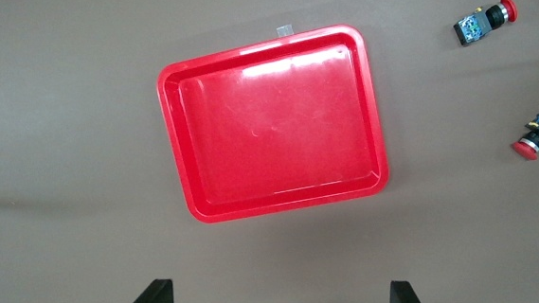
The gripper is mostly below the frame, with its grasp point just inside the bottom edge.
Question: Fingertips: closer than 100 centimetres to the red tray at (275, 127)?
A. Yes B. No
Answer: A. Yes

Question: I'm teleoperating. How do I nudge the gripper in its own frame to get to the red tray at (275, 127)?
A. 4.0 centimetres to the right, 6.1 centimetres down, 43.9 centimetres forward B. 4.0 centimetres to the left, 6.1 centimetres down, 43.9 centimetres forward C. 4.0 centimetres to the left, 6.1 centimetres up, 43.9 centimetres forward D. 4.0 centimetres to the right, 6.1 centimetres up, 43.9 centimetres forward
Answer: C. 4.0 centimetres to the left, 6.1 centimetres up, 43.9 centimetres forward

